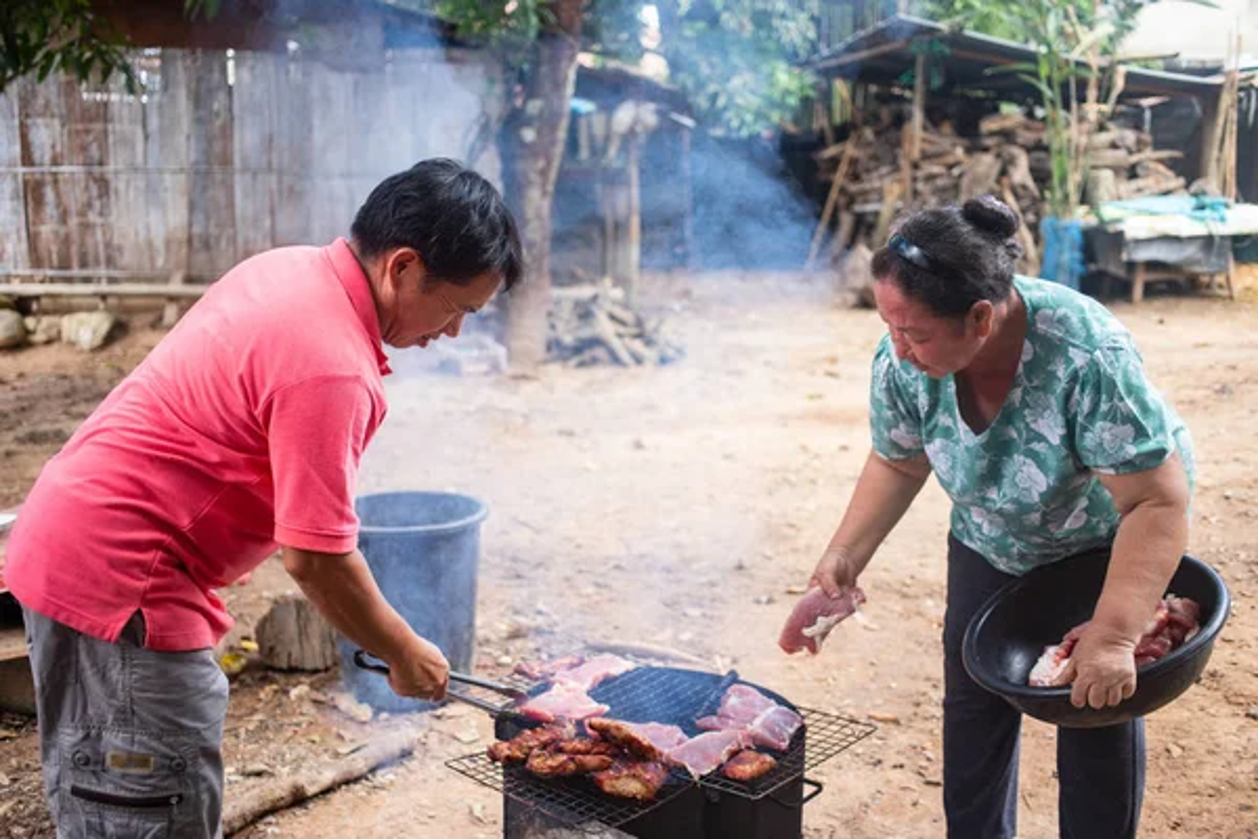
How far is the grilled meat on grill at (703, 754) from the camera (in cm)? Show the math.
Endpoints: (681, 766), (739, 730)
Physical span ≈ 19.0 cm
Span in the image = sqrt((739 - 681)^2 + (766 - 730)^2) = 68 px
Focal length ≈ 1090 px
Depth = focal length * physical span / span in the image = 1090 * 19.0 / 68 = 304.6 cm
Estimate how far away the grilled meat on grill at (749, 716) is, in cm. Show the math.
Endpoints: (700, 719), (788, 748)
Physical span ≈ 27.4 cm
Span in the image = sqrt((788 - 700)^2 + (748 - 719)^2) = 93 px
Depth = focal length * physical span / span in the image = 1090 * 27.4 / 93 = 321.1 cm
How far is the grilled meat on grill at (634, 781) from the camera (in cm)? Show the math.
Endpoints: (590, 778), (667, 778)
Physical span ≈ 20.5 cm
Span in the image = 667 - 590 = 77 px
Depth = focal length * physical span / span in the image = 1090 * 20.5 / 77 = 290.2 cm
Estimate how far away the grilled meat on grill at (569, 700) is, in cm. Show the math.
Endpoints: (518, 706), (607, 706)
Physical span ≈ 26.8 cm
Span in the image = 607 - 518 = 89 px
Depth = focal length * physical span / span in the image = 1090 * 26.8 / 89 = 328.2 cm
